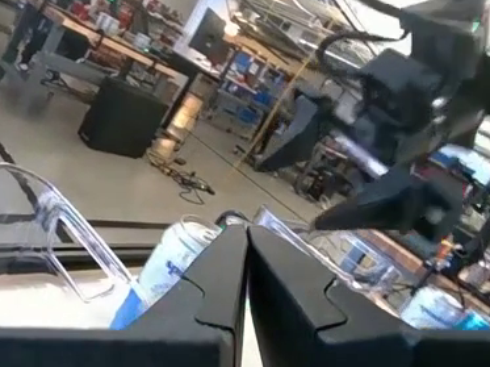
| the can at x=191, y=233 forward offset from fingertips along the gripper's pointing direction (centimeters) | 21 |
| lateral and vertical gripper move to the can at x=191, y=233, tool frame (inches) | 1 left and 4 down |
